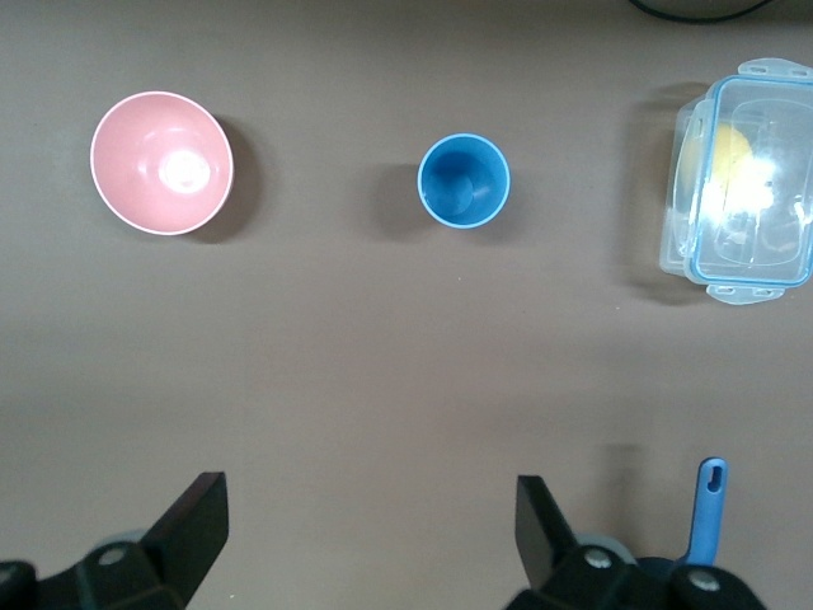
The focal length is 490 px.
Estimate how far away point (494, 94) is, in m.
0.530
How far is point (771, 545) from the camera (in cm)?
62.6
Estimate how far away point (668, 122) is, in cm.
54.4
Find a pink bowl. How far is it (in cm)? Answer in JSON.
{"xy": [161, 165], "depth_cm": 50.9}
